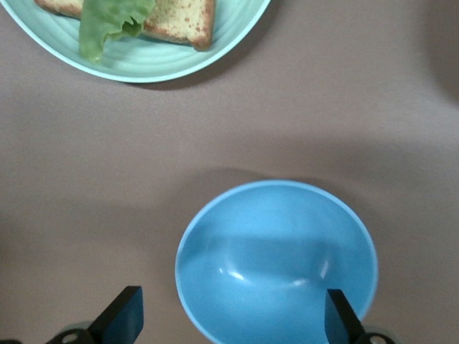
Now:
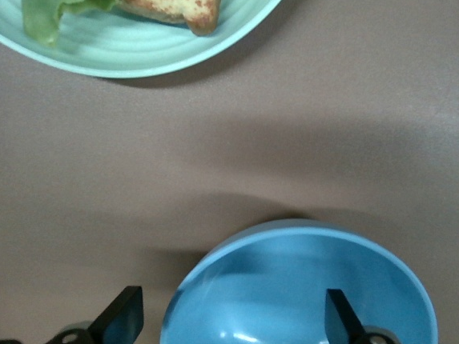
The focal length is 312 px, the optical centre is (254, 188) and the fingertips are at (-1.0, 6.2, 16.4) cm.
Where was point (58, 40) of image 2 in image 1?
[102, 58]
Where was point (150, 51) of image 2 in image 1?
[164, 63]
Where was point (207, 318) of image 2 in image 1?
[207, 262]
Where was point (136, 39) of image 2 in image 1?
[154, 55]
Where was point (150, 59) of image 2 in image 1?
[164, 69]
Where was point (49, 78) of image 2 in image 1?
[92, 85]
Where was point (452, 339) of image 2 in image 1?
[391, 286]
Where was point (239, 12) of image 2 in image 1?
[227, 33]
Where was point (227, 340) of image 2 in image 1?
[224, 277]
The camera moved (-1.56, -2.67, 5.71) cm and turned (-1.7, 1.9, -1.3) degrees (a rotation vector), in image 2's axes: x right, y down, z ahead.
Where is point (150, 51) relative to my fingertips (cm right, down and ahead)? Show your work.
In image 1: (164, 63)
Lens distortion: small
Without the rotation = (164, 63) rotated by (1.7, -1.9, 1.3) degrees = (155, 49)
Shift in x = 155 − 150 = 5 px, too small to triangulate
Depth by eye ≈ 15.7 cm
Right of the camera = (x − centre x) × depth ÷ focal length = (150 − 254) × 15.7 ÷ 312 = -5.2 cm
Down from the camera = (y − centre y) × depth ÷ focal length = (51 − 188) × 15.7 ÷ 312 = -6.9 cm
Offset = (right, down, depth) − fingertips = (-5.2, -6.9, 15.7) − (-1.0, 6.2, 16.4) = (-4.2, -13.1, -0.7) cm
Would closing now pinch that exact spot? no
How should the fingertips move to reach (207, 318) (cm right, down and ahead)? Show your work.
In image 1: (207, 262)
Lens distortion: small
Without the rotation = (207, 262) rotated by (1.7, -1.9, 1.3) degrees = (195, 251)
Shift in y = 251 − 318 = -67 px
Pixels from centre = 251 − 188 = 63 px
Depth = (focal length × move down − pixels from centre × move ahead) ÷ shift = (312 × (-2.67) − 63 × 5.71) ÷ (-67) = (-833.04 − 359.73) ÷ (-67) = -1192.77 ÷ (-67) = 17.8 cm
Right of the camera = (x − centre x) × depth ÷ focal length = (207 − 254) × 17.8 ÷ 312 = -2.7 cm
Down from the camera = (y − centre y) × depth ÷ focal length = (318 − 188) × 17.8 ÷ 312 = 7.4 cm
Offset = (right, down, depth) − fingertips = (-2.7, 7.4, 17.8) − (-1.0, 6.2, 16.4) = (-1.7, 1.2, 1.4) cm
Would closing now pinch that exact spot? maybe
